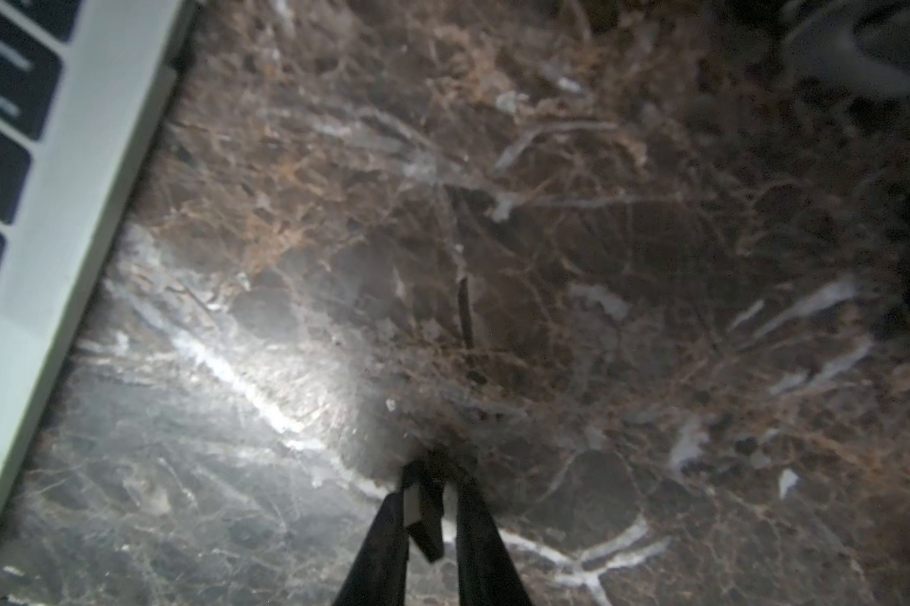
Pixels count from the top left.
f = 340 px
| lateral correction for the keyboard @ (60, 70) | Left 0.070 meters |
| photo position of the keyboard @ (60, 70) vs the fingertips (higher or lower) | Higher |
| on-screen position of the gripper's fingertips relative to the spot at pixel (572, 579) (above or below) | Above |
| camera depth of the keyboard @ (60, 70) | 0.064 meters |
